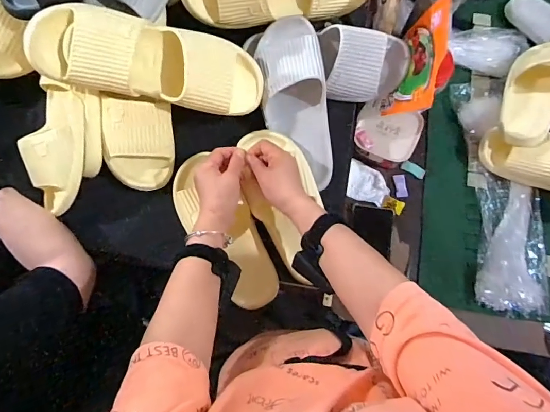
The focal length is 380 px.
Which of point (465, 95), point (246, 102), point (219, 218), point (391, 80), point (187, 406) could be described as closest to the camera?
point (187, 406)

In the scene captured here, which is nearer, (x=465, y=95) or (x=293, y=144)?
(x=293, y=144)

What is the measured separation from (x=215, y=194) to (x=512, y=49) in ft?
2.260

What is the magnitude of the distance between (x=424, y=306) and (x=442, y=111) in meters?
0.545

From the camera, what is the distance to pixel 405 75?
0.652 meters

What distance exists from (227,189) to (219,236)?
73 mm

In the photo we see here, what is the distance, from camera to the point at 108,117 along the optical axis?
0.560 meters

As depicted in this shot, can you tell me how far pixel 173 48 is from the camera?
0.545 metres

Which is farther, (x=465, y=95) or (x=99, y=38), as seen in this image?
(x=465, y=95)

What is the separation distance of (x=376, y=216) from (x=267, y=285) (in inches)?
10.81

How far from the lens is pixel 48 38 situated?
50.0cm

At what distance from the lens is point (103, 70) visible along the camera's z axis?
514mm

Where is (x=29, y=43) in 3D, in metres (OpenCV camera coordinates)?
(-0.314, -0.207, 0.491)

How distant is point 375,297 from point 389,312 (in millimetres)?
24

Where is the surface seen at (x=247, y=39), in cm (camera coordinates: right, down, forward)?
(-4.5, -27.5, 63.8)

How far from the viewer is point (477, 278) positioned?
690 millimetres

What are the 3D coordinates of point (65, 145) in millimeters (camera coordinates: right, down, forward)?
(-297, -86, 544)

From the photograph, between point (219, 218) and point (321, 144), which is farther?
point (321, 144)

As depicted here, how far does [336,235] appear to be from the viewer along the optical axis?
44.8 cm

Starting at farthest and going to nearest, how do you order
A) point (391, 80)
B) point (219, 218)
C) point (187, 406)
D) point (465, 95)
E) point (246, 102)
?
point (465, 95)
point (391, 80)
point (246, 102)
point (219, 218)
point (187, 406)

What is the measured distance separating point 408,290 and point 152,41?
17.90 inches

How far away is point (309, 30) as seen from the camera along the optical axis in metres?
0.606

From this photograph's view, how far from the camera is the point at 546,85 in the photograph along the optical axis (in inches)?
27.61
